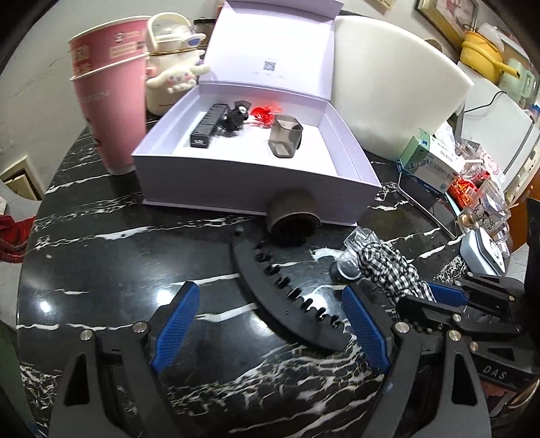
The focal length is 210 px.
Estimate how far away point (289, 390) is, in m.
0.111
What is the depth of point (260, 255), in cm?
16.2
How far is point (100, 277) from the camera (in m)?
0.127
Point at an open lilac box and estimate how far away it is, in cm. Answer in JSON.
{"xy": [256, 188], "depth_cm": 17.0}
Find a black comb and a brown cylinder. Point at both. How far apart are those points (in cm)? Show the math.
Black comb: at (286, 296), depth ≈ 14.0 cm
Brown cylinder: at (292, 216), depth ≈ 15.7 cm
Offset in the image plane ≈ 5.7 cm
Depth offset = 15.7 - 14.0 = 1.7 cm
Straight-line distance = √(offset in the image plane² + depth offset²) = √(5.7² + 1.7²) = 5.9 cm
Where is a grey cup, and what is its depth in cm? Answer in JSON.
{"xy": [285, 136], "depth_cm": 23.0}
